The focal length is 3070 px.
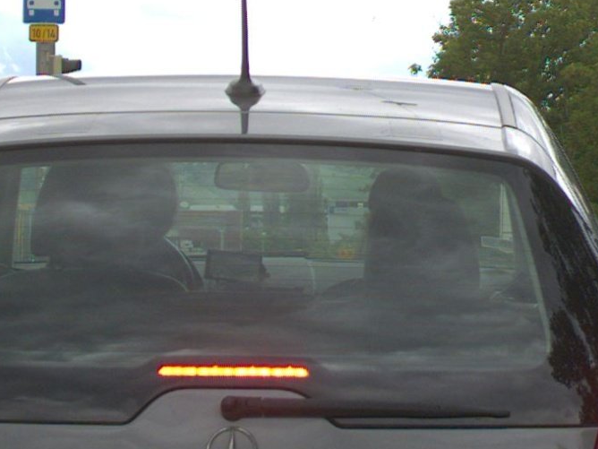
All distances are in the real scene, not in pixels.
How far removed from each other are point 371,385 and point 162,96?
679 millimetres

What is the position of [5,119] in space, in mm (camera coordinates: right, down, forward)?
(-536, -191, 5630)

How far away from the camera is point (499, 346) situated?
5.21 metres

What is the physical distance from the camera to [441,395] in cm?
542

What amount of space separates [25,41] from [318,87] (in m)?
37.4

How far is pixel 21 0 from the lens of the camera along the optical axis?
4356cm

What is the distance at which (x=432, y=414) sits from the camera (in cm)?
521

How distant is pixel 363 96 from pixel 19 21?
38.1m

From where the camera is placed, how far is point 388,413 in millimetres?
5232

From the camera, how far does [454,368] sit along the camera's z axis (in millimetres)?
5159

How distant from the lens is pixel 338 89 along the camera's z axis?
237 inches

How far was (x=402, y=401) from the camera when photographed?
202 inches

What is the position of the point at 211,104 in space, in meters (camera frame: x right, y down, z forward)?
(-0.16, -0.21, 5.50)

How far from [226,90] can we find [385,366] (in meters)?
1.17

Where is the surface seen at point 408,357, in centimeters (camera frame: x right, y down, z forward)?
(19, 22, 520)

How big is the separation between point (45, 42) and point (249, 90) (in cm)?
3721

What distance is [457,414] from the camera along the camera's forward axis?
5.24 meters
